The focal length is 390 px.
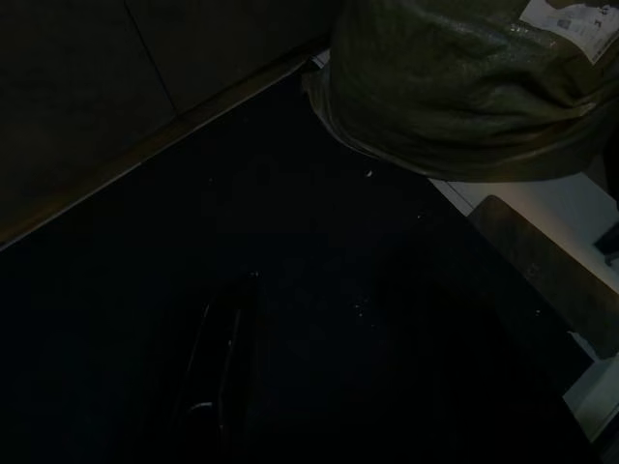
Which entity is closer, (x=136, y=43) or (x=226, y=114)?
(x=136, y=43)

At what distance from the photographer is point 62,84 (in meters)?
0.635

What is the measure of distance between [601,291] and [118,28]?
920mm

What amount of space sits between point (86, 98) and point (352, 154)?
50.3cm

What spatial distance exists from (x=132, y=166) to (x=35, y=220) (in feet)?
0.688

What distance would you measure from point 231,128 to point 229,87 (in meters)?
0.090

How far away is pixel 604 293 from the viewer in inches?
26.86

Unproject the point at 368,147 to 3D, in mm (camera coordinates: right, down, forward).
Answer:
(111, -146, 747)

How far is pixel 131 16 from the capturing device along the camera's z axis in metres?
0.609

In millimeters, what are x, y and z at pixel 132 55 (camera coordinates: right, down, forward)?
(-304, -290, 673)

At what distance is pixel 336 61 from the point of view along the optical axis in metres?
0.643

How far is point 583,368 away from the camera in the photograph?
0.645 metres

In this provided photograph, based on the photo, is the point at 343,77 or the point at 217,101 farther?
the point at 217,101

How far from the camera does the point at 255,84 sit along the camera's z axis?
859 mm

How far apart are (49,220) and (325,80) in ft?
1.940

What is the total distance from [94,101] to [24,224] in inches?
11.14

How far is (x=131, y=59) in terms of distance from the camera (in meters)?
0.678

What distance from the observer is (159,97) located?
788 millimetres

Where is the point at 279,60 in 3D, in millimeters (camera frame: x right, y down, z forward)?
(-66, -353, 844)

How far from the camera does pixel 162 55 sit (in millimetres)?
712
